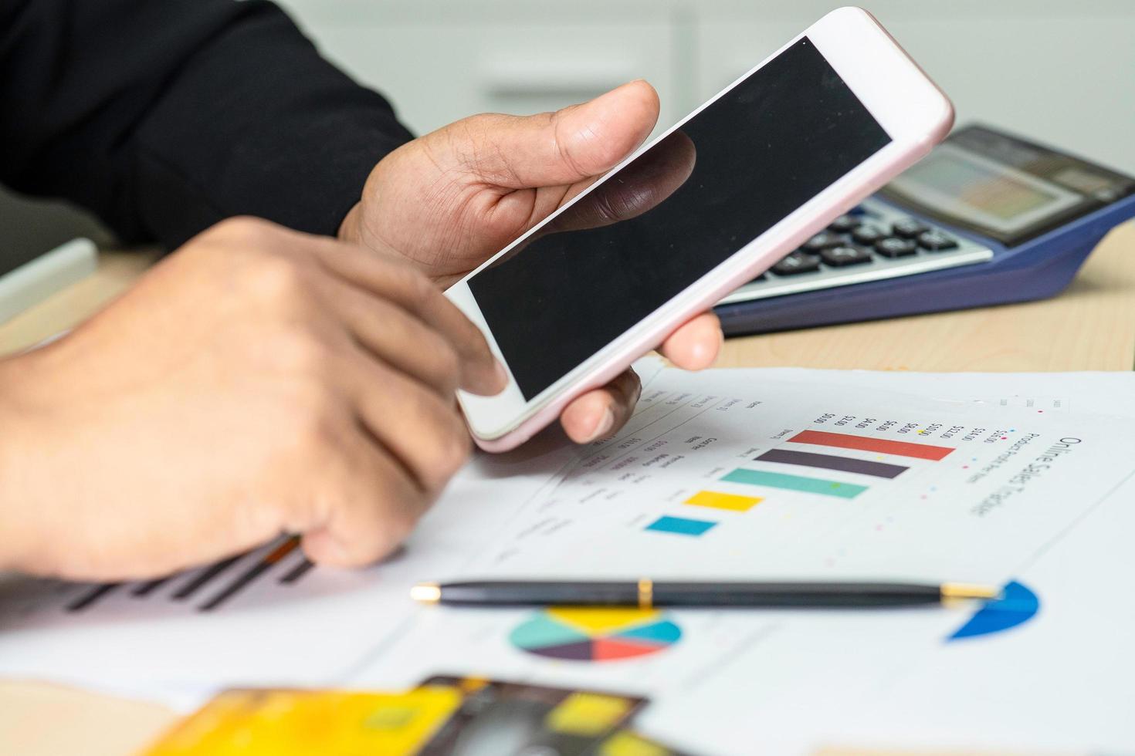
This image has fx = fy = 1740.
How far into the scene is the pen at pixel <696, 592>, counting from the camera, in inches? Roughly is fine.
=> 16 in
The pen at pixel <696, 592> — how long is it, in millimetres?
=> 133 mm
